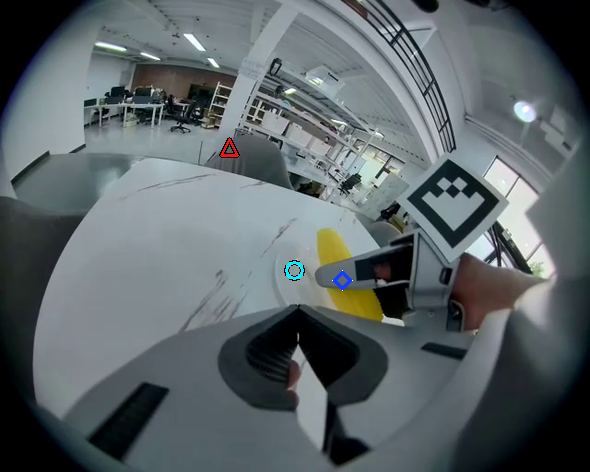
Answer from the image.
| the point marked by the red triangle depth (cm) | 53.6 |
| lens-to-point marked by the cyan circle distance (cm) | 19.9 |
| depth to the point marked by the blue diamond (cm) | 13.5 |
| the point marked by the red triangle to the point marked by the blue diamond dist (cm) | 69.3 |
